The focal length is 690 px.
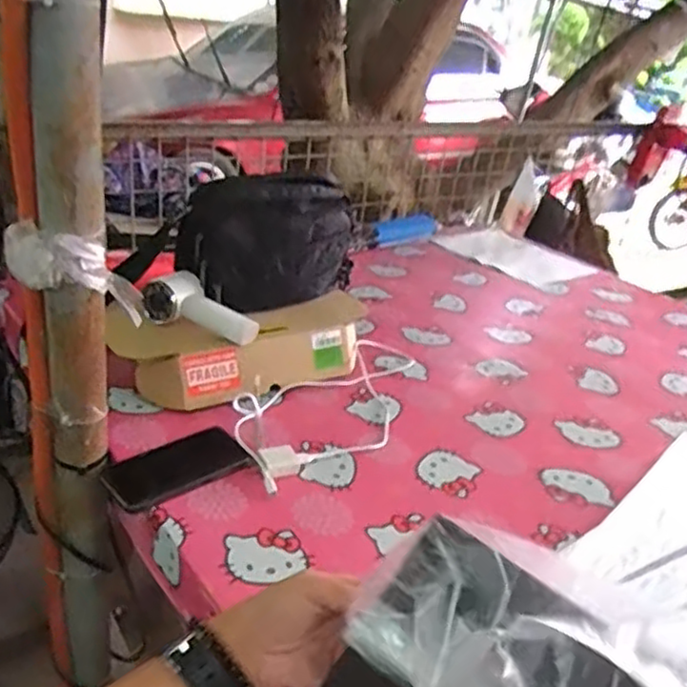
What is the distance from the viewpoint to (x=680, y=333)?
135.1 cm

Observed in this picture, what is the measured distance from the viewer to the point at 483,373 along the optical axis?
3.561ft

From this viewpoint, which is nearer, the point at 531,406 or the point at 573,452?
the point at 573,452

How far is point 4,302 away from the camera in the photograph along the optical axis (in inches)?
44.88

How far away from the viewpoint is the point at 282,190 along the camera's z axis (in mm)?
971

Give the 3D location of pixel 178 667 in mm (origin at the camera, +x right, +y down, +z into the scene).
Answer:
(-97, 193, 391)

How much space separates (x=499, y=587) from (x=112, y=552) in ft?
1.96

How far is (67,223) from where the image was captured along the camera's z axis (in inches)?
23.78

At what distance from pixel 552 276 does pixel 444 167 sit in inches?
16.90

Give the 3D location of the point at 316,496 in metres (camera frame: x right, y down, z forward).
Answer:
(-0.029, 0.170, 0.756)

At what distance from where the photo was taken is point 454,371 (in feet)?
3.56

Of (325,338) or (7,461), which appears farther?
(7,461)

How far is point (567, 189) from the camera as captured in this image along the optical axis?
193.1cm

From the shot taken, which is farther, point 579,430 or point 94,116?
point 579,430

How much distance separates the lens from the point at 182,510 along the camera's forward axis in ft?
2.29

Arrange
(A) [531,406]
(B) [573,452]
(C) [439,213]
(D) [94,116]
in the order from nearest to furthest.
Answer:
(D) [94,116], (B) [573,452], (A) [531,406], (C) [439,213]

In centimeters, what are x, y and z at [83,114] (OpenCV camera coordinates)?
(-21.8, -19.1, 58.2)

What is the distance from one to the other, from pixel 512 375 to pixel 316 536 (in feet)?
1.65

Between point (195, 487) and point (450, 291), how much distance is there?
2.563ft

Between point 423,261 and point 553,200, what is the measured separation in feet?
1.84

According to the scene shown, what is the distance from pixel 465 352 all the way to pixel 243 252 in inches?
16.13

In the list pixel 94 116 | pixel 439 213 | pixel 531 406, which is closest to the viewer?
pixel 94 116

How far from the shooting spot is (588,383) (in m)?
1.10
